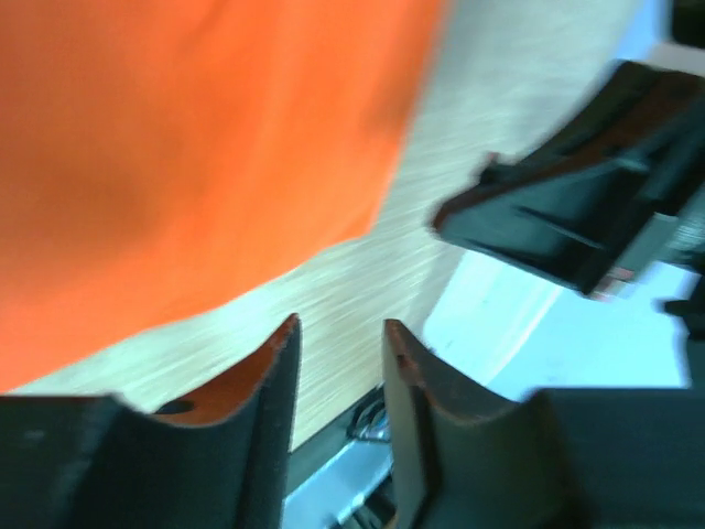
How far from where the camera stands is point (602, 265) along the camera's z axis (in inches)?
7.94

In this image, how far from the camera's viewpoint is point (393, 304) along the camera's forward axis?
467 mm

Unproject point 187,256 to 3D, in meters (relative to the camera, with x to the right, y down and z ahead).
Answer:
(-0.066, -0.004, 0.172)

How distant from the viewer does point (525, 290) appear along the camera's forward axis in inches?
27.43

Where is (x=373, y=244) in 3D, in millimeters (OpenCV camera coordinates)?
(16, -18, 351)

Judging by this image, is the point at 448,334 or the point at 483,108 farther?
the point at 448,334

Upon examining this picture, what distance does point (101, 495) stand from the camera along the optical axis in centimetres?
3.1

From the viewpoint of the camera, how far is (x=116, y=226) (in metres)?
0.146

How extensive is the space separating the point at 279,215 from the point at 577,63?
0.462 m

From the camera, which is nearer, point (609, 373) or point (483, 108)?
point (483, 108)

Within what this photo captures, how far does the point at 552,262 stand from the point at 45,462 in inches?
8.62

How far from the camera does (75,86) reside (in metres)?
0.116

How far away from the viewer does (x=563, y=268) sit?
21.2cm

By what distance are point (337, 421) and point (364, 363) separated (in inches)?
3.85

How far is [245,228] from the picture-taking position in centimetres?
18.7

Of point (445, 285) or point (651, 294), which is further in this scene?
point (651, 294)
